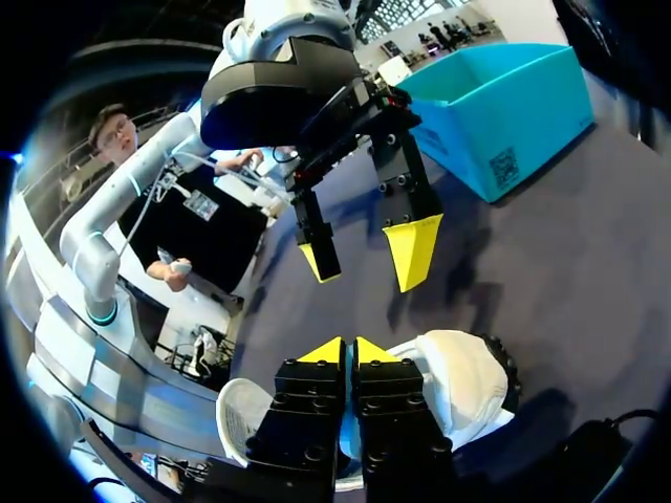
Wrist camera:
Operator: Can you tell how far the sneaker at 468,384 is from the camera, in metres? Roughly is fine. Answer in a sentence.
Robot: The range from the camera to the sneaker at 468,384 is 0.07 m.
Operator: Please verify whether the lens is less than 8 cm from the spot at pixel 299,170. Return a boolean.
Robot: false
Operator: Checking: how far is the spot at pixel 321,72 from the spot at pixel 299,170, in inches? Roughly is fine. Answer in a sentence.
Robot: Taking depth into account, the spot at pixel 321,72 and the spot at pixel 299,170 are 3 in apart.
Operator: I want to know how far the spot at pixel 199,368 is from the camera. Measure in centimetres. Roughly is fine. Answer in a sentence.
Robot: The spot at pixel 199,368 sits 155 cm from the camera.
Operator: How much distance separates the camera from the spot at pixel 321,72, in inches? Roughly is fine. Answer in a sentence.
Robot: From the viewpoint of this photo, the spot at pixel 321,72 is 4 in away.
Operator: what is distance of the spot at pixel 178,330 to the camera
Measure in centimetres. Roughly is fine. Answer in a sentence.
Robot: In this image, the depth of the spot at pixel 178,330 is roughly 215 cm.
